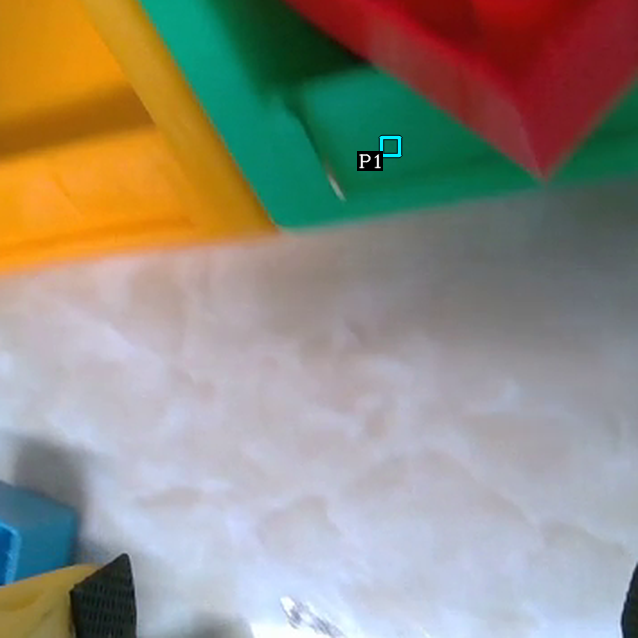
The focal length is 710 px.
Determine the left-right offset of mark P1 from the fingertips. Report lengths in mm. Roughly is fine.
right: 3 mm
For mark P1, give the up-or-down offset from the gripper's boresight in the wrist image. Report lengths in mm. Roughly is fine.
up: 48 mm
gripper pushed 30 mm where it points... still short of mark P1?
yep
